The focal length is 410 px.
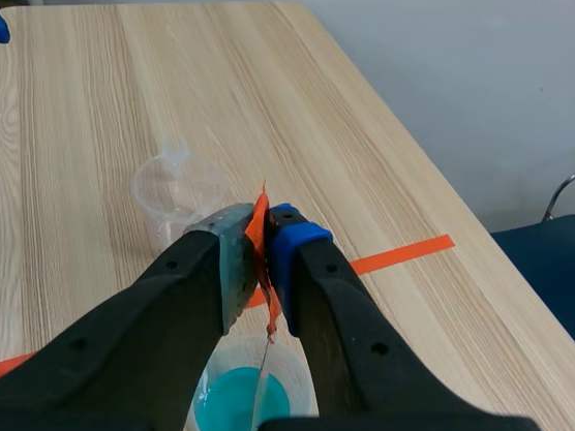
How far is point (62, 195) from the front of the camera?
494 mm

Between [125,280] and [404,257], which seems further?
[404,257]

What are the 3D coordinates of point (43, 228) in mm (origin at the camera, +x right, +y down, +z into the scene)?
(-275, 15, 463)

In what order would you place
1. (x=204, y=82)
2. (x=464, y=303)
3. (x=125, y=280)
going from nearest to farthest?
(x=125, y=280), (x=464, y=303), (x=204, y=82)

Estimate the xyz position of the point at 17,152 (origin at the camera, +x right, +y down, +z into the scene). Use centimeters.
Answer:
(-34.6, -8.1, 52.3)

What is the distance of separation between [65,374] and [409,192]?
0.563 metres

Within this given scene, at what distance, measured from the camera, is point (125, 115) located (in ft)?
1.947

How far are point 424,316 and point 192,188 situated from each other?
1.061ft

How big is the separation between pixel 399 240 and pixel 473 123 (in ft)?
2.127

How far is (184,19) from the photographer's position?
2.550 ft

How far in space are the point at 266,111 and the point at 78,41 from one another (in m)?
0.346

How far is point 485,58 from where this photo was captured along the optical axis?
88.1 cm

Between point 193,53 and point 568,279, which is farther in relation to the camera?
point 568,279

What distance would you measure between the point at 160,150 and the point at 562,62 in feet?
2.868

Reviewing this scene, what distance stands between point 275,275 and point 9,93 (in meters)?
0.643

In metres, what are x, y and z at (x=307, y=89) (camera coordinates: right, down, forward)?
(0.035, -0.218, 0.697)

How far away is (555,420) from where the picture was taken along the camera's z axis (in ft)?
1.341

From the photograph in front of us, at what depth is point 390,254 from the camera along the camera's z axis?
1.664 feet

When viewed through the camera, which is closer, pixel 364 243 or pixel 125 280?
pixel 125 280

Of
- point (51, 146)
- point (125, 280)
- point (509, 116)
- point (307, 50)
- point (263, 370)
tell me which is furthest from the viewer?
point (509, 116)

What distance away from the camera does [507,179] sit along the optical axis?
1.143 metres

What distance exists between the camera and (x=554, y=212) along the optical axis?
120.2 centimetres

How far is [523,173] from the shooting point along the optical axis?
111.8 centimetres
